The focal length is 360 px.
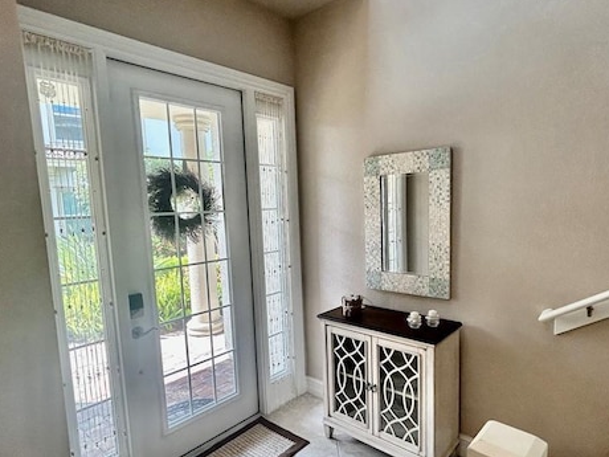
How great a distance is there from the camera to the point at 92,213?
1.78m

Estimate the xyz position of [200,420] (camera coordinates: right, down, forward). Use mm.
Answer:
(-634, 1192, 2239)

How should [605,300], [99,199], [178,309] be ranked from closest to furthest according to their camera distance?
[605,300] → [99,199] → [178,309]

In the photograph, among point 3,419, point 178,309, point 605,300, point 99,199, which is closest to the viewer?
point 3,419

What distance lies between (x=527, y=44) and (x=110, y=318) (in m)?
2.42

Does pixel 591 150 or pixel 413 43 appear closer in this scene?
pixel 591 150

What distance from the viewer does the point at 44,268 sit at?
113 cm

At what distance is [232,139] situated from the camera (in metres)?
2.36

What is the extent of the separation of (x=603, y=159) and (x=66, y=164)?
237 cm

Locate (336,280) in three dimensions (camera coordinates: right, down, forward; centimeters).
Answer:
(24, 38, 257)

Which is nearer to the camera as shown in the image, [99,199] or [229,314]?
[99,199]

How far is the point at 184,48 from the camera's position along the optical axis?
213 centimetres

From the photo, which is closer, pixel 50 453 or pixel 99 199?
pixel 50 453

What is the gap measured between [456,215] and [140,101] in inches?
70.5

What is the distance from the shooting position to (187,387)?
2.19m

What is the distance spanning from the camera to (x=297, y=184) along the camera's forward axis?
2.71 metres

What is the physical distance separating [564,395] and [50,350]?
7.07 ft

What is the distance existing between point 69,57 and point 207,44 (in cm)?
76

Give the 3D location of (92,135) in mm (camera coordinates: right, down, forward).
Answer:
(-967, -419, 1771)

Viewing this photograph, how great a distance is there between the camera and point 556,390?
1.68 metres

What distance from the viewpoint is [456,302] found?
2000mm

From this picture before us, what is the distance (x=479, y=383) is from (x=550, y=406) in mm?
344

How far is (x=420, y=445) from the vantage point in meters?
1.83
